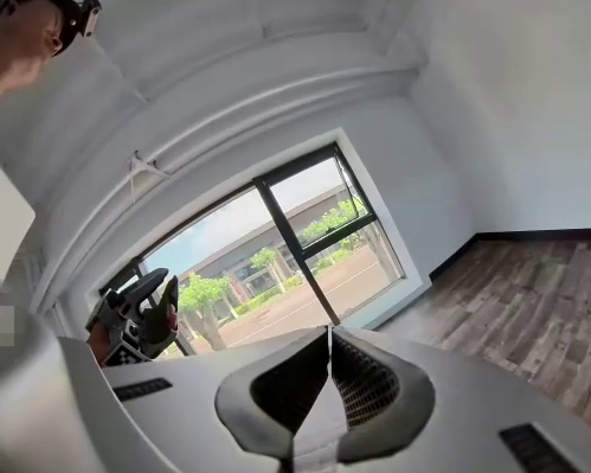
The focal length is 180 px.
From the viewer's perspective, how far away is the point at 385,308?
1.405 metres

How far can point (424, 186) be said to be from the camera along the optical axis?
1.387 metres

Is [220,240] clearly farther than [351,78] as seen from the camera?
Yes

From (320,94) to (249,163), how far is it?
790 millimetres

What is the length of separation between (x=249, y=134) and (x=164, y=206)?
0.948 metres

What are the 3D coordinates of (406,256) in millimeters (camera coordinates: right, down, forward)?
(1011, 187, 1420)

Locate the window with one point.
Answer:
(288, 247)

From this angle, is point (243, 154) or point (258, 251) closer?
point (243, 154)

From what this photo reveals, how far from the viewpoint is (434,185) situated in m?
1.387

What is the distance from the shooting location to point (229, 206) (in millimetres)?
1771

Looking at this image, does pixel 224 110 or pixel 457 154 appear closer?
pixel 224 110

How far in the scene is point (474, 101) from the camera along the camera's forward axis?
0.813 meters

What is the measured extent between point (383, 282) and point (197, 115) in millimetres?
2172

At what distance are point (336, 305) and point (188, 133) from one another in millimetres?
1917

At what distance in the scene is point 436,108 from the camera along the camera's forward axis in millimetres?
1218

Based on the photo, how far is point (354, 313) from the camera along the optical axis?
1.655m

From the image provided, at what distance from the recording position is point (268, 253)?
1.753m

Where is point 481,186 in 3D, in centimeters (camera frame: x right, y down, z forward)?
(180.2, -51.6, 114.6)
